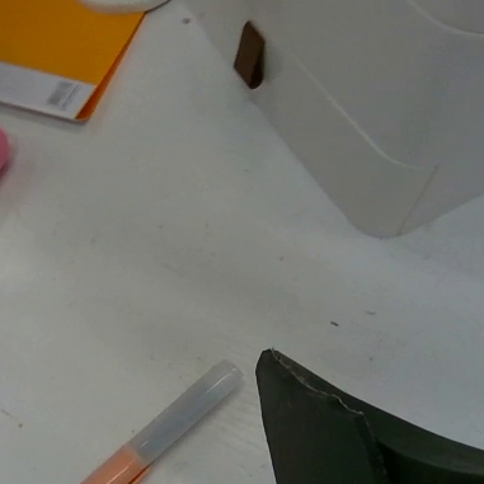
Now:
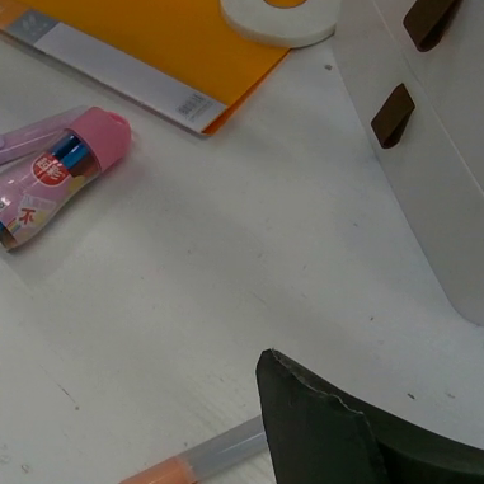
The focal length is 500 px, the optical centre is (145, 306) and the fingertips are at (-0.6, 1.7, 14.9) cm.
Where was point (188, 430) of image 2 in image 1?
[132, 416]
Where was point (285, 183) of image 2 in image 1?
[168, 147]
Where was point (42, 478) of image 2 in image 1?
out of view
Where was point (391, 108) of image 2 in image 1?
[246, 47]
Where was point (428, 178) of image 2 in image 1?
[297, 108]
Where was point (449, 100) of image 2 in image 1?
[290, 28]
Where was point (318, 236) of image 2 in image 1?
[212, 192]
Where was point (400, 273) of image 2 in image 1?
[298, 207]
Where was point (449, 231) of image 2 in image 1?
[329, 156]
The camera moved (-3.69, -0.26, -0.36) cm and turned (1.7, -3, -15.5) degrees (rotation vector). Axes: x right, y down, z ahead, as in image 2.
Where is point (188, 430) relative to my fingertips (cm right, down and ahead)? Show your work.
Same point in image 1: (132, 416)
Lens distortion: small
Corrected for the turn = (132, 416) rotated by (-1.7, 3, 15.5) degrees = (127, 427)
Disparity in x = 127 - 188 = -61 px
Pixels from centre = 127 - 145 = -18 px
Depth = (focal length · move right - pixels from centre · move ahead) / disparity = (500 · (-3.69) - (-18) · (-0.36)) / (-61) = (-1845 - 6.48) / (-61) = -1851.48 / (-61) = 30.4 cm
Right of the camera = (x - centre x) · depth / focal length = (188 - 145) · 30.4 / 500 = 2.6 cm
Down from the camera = (y - centre y) · depth / focal length = (430 - 306) · 30.4 / 500 = 7.5 cm
Offset = (right, down, depth) - fingertips = (2.6, 7.5, 30.4) - (-0.6, 1.7, 14.9) = (3.2, 5.8, 15.5) cm
Between the fingers? no
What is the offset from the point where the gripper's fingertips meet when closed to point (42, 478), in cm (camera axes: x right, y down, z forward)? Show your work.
Same point in image 1: out of view, so can't triangulate
Estimated depth ≈ 30.3 cm
Right of the camera = (x - centre x) · depth / focal length = (42 - 145) · 30.3 / 500 = -6.2 cm
Down from the camera = (y - centre y) · depth / focal length = (478 - 306) · 30.3 / 500 = 10.4 cm
Offset = (right, down, depth) - fingertips = (-6.2, 10.4, 30.3) - (-0.6, 1.7, 14.9) = (-5.6, 8.7, 15.4) cm
Between the fingers? no
